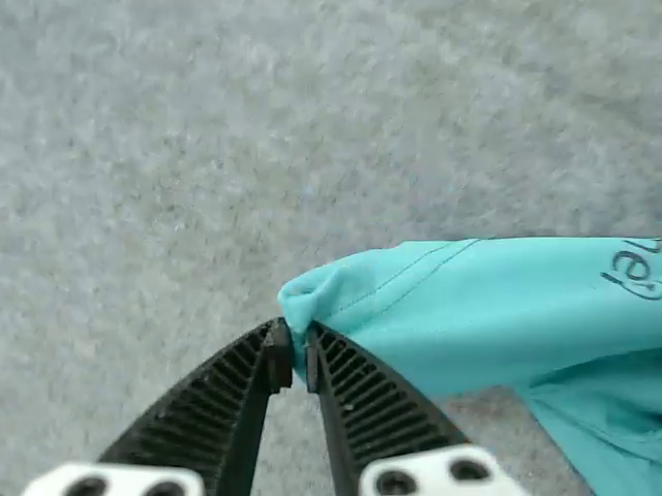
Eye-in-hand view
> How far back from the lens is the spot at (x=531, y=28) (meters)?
approx. 0.196 m
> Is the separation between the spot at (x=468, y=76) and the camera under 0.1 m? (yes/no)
no
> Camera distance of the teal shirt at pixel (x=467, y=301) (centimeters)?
approx. 14.7 cm
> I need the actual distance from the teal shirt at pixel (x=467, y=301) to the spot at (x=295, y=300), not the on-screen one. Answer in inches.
approx. 2.1 in
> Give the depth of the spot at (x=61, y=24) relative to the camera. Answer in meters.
approx. 0.234 m
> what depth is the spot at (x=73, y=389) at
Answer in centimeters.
approx. 23.1 cm
